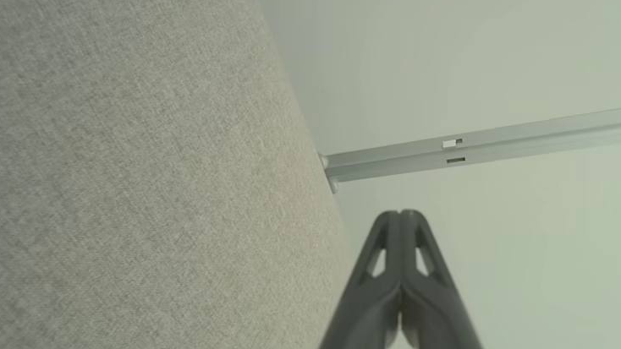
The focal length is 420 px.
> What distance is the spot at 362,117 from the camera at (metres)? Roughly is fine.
approximately 0.69 m
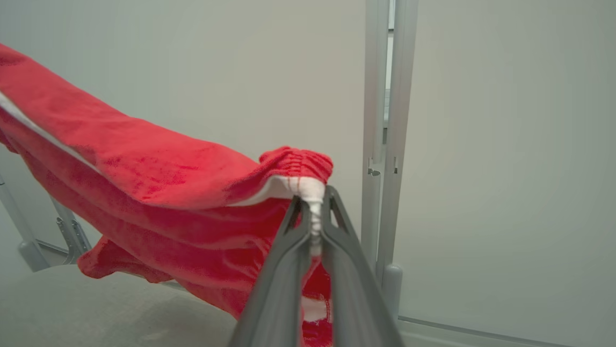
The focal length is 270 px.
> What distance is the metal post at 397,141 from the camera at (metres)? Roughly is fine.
approximately 0.46 m
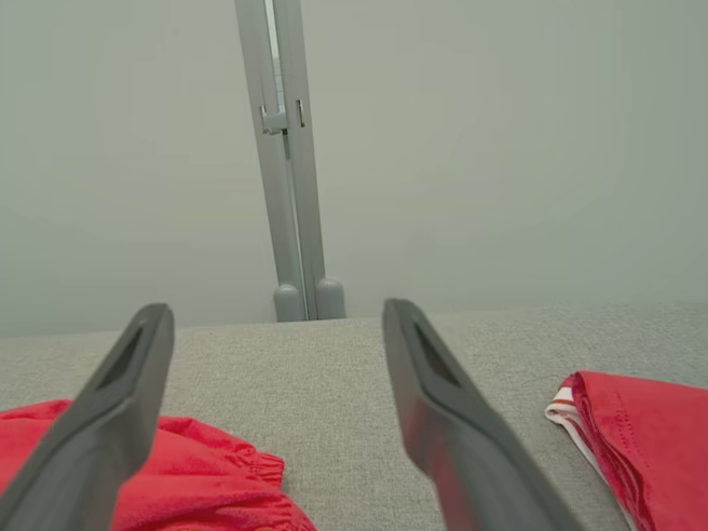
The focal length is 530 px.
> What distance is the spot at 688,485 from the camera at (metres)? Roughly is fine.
approximately 0.25 m
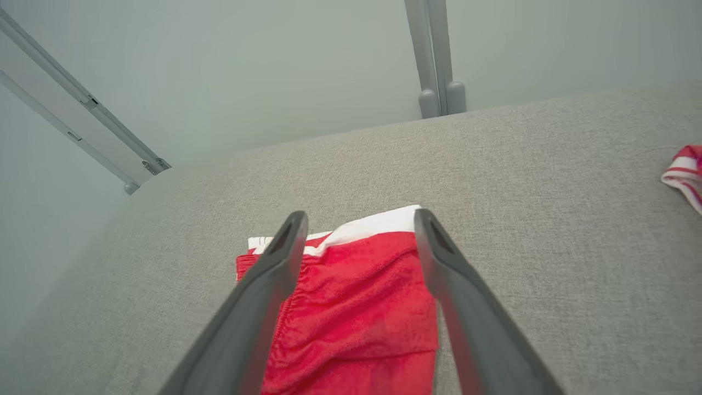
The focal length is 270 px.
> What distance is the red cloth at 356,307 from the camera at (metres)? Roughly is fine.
approximately 0.16 m
